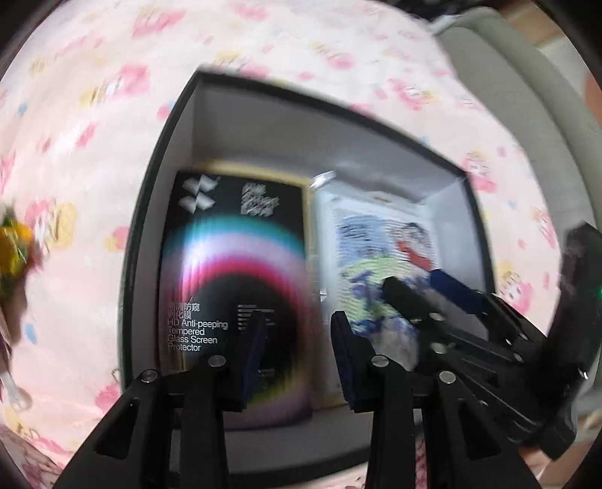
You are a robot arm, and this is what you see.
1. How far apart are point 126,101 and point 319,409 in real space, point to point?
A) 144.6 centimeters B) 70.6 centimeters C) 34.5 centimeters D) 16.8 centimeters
C
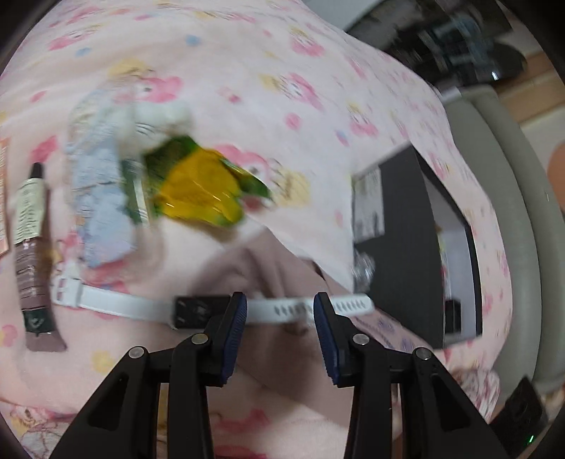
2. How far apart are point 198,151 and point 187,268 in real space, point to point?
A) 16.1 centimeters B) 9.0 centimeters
B
